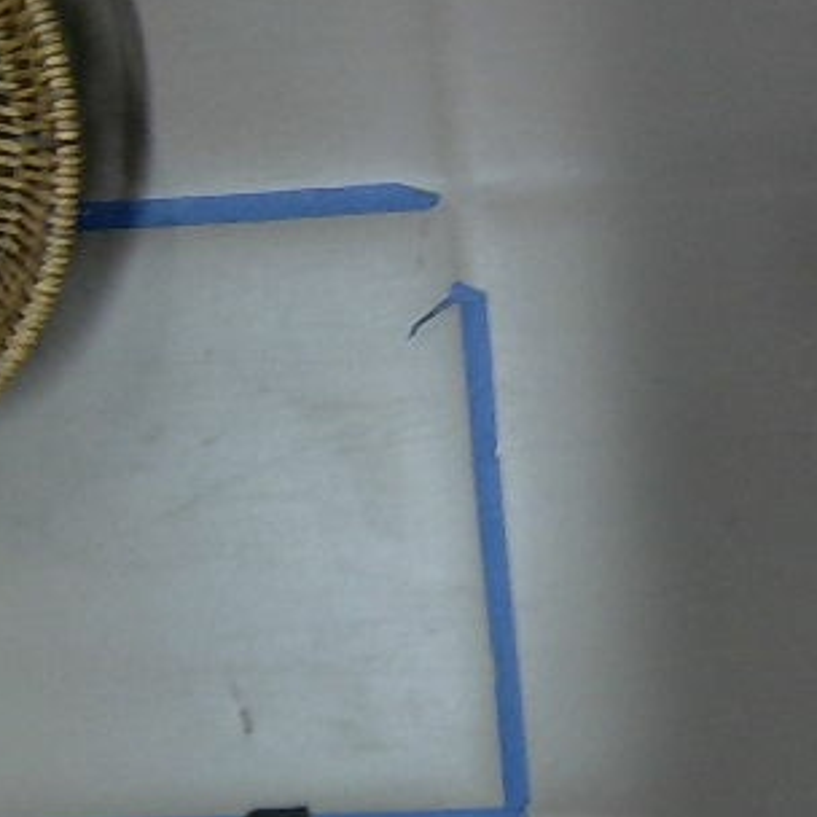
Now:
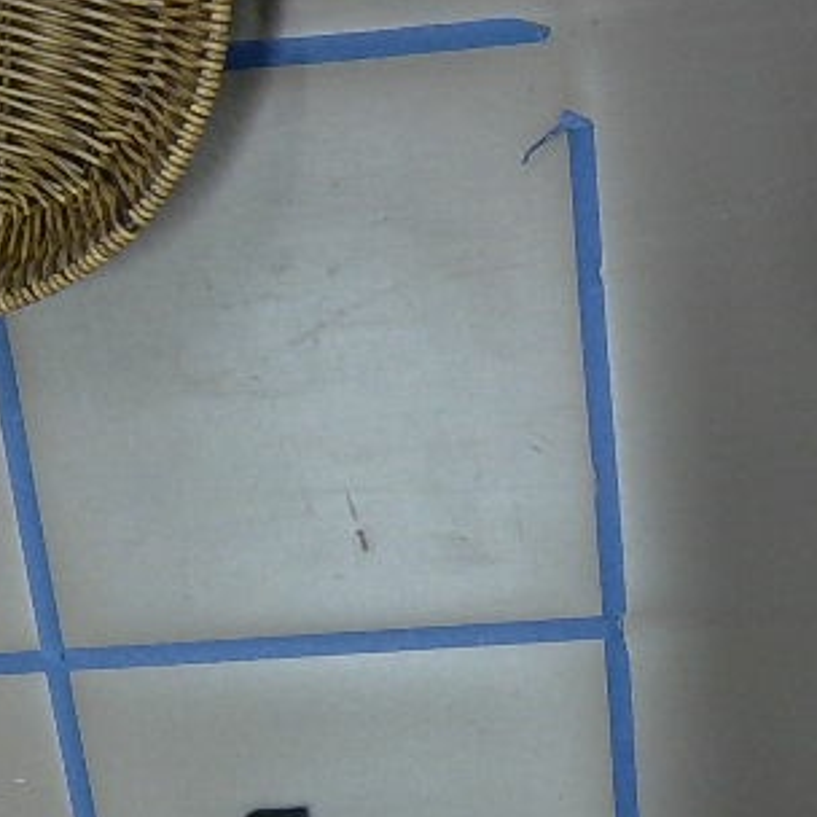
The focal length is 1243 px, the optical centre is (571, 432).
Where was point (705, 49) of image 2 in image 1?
[608, 220]
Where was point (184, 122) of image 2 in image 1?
[36, 297]
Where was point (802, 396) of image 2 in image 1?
[713, 585]
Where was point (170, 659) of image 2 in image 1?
out of view
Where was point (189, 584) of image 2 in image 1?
[60, 762]
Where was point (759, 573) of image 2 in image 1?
[667, 767]
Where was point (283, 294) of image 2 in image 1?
[155, 466]
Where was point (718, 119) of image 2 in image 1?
[623, 294]
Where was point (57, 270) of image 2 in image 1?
out of view
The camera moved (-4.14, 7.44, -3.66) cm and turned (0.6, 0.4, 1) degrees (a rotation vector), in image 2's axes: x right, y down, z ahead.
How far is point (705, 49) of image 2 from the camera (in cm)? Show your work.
Same point in image 1: (608, 220)
Lens distortion: small
Corrected for the turn = (608, 220) rotated by (-0.6, -0.4, -1) degrees = (596, 233)
Shift in y = 233 - 49 = 184 px
Pixels from centre = 233 - 432 = -199 px
Depth = (focal length × move down - pixels from centre × move ahead) / shift = (1243 × 7.44 - (-199) × (-3.66)) / 184 = (9247.92 - 728.34) / 184 = 8519.58 / 184 = 46.3 cm
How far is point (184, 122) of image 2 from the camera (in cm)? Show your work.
Same point in image 1: (36, 297)
Lens distortion: small
Corrected for the turn = (36, 297) rotated by (-0.6, -0.4, -1) degrees = (24, 319)
Shift in y = 319 - 122 = 197 px
Pixels from centre = 319 - 432 = -113 px
Depth = (focal length × move down - pixels from centre × move ahead) / shift = (1243 × 7.44 - (-113) × (-3.66)) / 197 = (9247.92 - 413.58) / 197 = 8834.34 / 197 = 44.8 cm
